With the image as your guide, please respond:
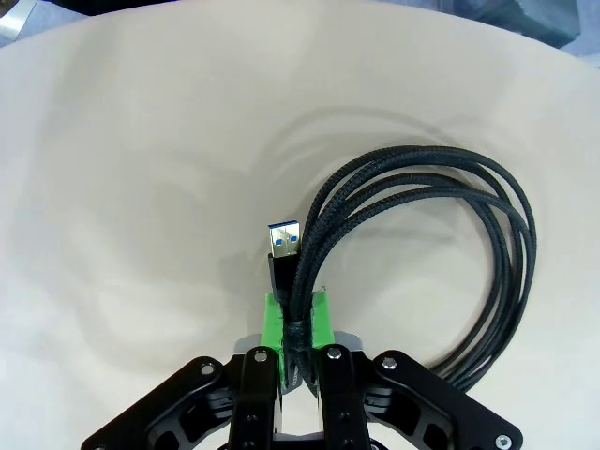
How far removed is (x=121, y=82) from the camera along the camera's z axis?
5.38 inches

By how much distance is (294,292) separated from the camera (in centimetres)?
14.1

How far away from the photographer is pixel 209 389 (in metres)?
0.092

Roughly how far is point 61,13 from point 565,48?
0.299m

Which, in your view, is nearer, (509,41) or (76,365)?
(509,41)

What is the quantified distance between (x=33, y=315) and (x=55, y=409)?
0.082 m

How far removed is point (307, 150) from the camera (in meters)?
0.149

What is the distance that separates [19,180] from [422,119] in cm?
21.7

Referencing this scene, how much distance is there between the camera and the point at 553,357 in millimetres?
190

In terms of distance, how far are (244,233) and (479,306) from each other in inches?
5.38

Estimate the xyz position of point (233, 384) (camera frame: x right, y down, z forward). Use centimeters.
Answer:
(-2.0, 4.8, 9.7)

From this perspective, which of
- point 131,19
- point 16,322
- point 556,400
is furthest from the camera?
point 556,400

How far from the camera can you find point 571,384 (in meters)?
0.201

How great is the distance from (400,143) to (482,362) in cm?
13.7

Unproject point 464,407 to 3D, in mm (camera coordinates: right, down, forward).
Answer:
(46, 49, 78)

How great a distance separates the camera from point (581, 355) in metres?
0.194

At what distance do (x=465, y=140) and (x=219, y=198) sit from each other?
0.123 m

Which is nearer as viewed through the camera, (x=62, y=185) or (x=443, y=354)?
(x=62, y=185)

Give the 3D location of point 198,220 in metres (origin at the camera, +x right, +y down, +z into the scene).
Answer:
(-0.047, -0.005, 0.154)

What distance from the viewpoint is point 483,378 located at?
0.187 m

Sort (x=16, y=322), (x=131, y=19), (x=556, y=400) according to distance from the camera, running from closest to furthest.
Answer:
(x=131, y=19) < (x=16, y=322) < (x=556, y=400)

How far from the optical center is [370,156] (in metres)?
0.145

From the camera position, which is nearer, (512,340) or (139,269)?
(139,269)
